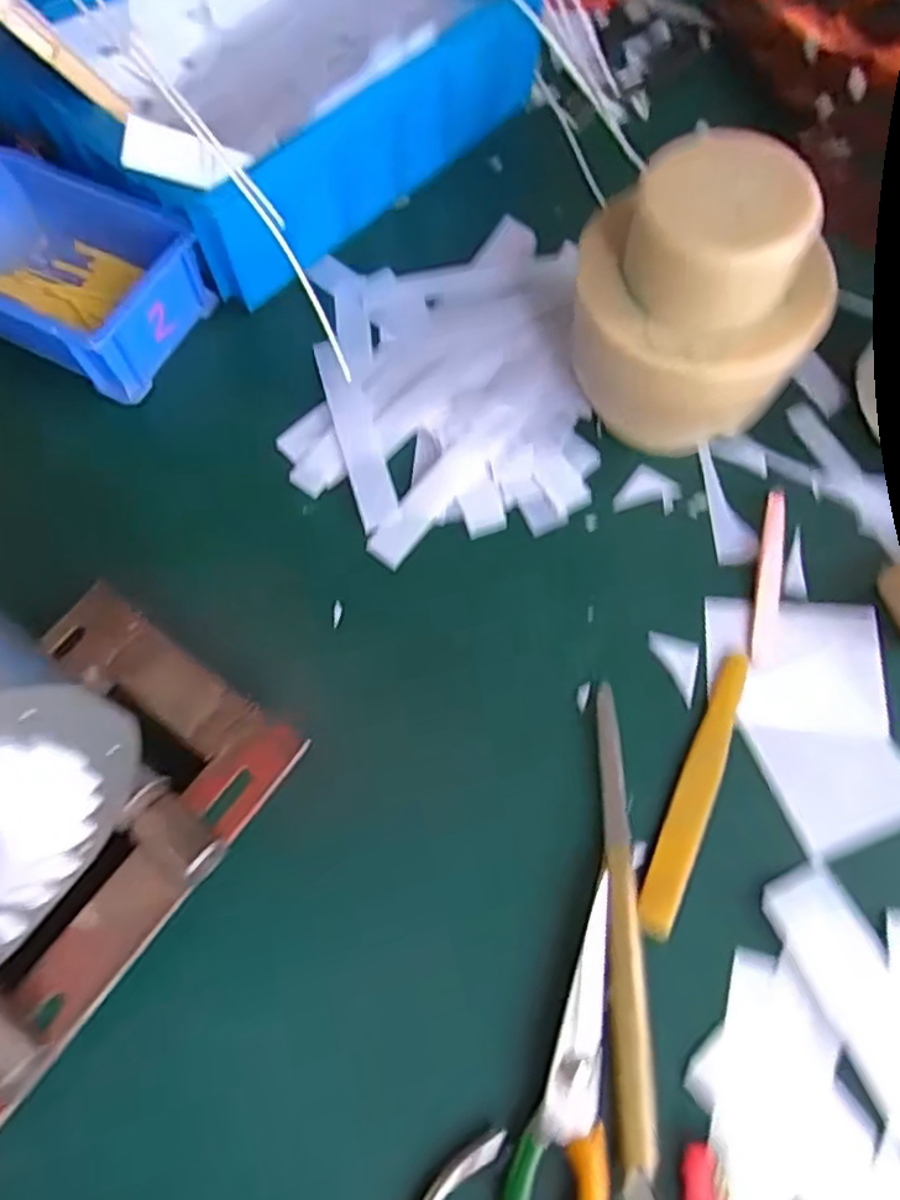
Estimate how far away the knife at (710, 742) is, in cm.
34.8
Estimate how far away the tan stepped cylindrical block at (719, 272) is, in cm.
35.1
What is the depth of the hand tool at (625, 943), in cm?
31.5
